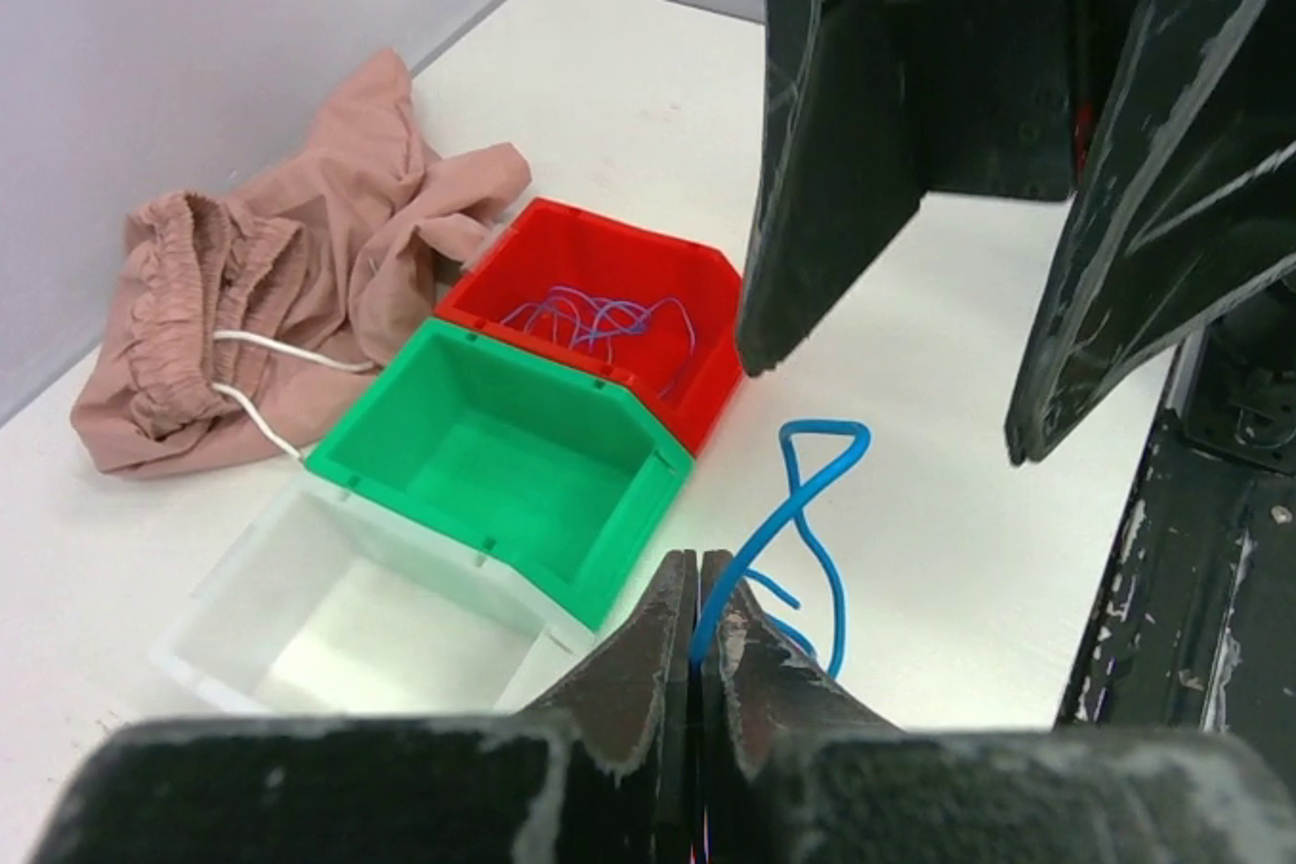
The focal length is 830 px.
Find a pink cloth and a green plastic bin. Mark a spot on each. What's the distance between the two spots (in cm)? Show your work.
Pink cloth: at (294, 258), depth ~ 57.9 cm
Green plastic bin: at (502, 447), depth ~ 54.1 cm
Gap across the image ~ 20.7 cm
Depth gap = 57.9 - 54.1 = 3.8 cm
Straight-line distance = sqrt(gap across the image**2 + depth gap**2) = sqrt(20.7**2 + 3.8**2) = 21.0 cm
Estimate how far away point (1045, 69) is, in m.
0.176
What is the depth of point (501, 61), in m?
0.783
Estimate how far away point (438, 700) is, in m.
0.453
